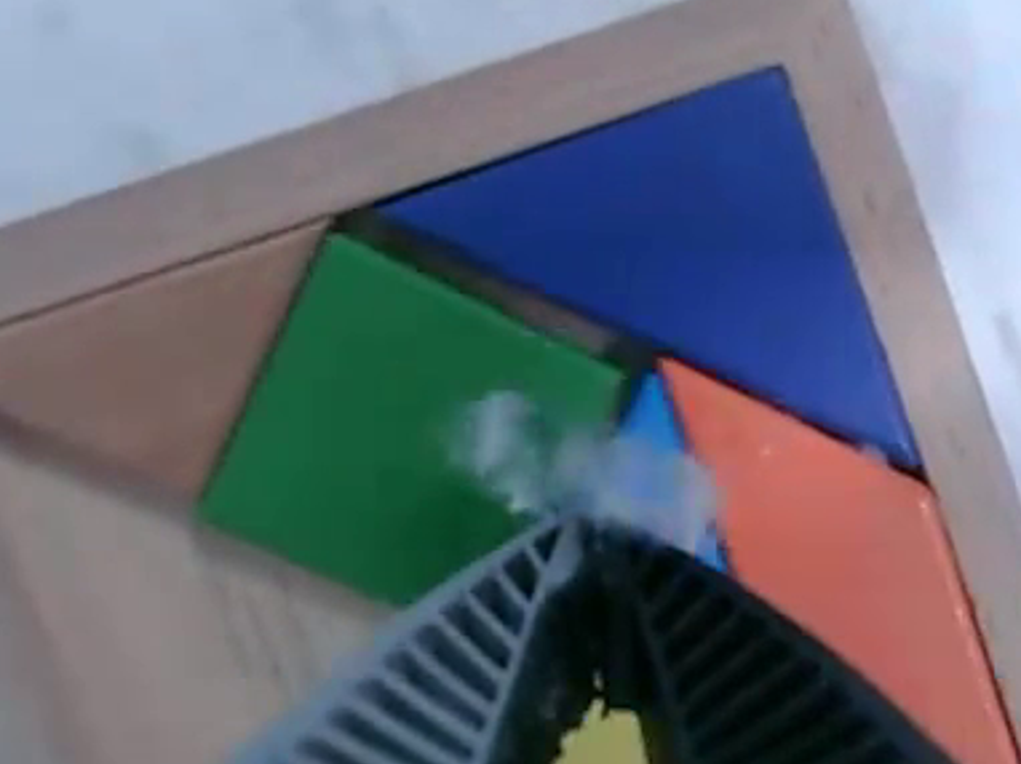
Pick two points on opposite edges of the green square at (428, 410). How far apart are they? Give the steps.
Actual span: about 3.2 cm
Opposite edges: (345, 583), (480, 304)
Span in pixels = sqrt((480 - 345)^2 + (583 - 304)^2) = 310 px
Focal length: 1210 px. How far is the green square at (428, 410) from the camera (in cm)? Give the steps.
Depth = focal length * actual span / span in pixels = 1210 * 3.2 / 310 = 12.5 cm
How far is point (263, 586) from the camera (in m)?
0.128
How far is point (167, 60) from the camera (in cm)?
12.4
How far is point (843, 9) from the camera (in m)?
0.122
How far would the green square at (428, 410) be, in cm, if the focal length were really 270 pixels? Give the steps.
Depth = focal length * actual span / span in pixels = 270 * 3.2 / 310 = 2.8 cm
